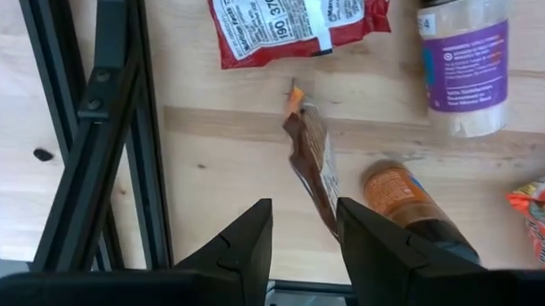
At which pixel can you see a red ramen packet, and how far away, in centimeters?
(295, 25), 17.8 centimeters

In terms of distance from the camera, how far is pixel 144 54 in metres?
0.222

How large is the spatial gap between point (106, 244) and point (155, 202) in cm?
7.8

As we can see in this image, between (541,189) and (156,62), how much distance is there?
1.056 feet

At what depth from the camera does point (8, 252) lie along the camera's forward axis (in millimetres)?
334

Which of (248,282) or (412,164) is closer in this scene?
(248,282)

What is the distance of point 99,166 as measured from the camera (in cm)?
17.4

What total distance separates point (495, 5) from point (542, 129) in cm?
13.1

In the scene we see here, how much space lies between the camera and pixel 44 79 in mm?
231

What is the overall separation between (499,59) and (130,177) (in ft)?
1.000

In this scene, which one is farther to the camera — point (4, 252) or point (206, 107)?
point (4, 252)

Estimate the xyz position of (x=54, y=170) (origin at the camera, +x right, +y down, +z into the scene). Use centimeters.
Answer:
(-21.1, 1.7, 28.0)

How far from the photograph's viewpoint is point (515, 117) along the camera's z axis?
22.8 cm

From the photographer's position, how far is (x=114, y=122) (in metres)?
0.186

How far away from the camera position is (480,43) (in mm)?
168

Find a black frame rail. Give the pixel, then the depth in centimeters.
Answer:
(121, 127), 19.1 centimeters

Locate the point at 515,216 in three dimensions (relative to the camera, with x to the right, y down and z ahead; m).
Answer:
(0.228, 0.060, 0.265)

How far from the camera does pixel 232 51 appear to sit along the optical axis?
196 millimetres

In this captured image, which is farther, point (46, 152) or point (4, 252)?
point (4, 252)

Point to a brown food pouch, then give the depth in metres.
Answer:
[311, 162], 0.136 metres
